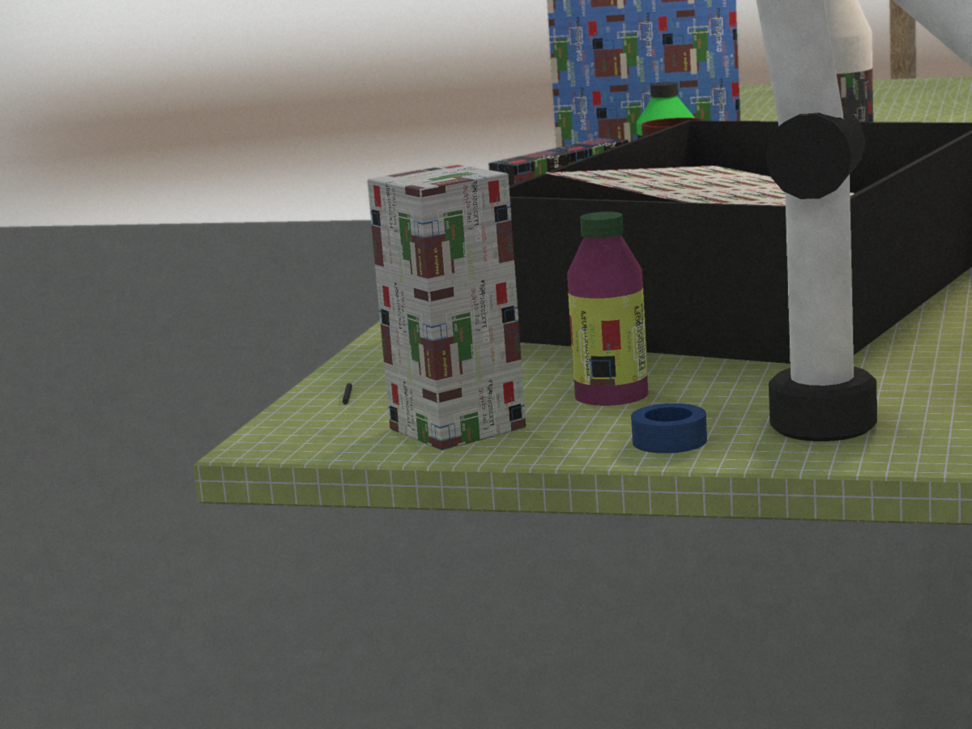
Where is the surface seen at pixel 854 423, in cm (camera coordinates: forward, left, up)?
(119.4, -24.0, -3.8)

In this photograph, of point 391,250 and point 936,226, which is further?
point 936,226

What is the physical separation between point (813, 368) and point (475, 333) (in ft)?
0.740

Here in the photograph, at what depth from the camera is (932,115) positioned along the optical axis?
251.9 centimetres

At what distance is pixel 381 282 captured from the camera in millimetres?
1261

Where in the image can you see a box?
(448, 304)

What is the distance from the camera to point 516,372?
1.261 metres

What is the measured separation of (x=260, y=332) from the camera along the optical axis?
16.522 ft

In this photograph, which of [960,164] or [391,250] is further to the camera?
[960,164]

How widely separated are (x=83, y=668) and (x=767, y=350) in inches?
72.67

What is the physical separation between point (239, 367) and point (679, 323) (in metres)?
3.364

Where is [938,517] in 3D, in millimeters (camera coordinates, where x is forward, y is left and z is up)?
(1121, -276, -94)

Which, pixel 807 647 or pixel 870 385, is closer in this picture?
pixel 870 385

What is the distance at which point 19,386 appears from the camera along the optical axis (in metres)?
4.667

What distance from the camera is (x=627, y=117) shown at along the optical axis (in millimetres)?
2092

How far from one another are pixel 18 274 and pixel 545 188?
4.770m

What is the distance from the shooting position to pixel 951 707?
8.511ft

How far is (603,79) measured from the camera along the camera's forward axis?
2.082 meters
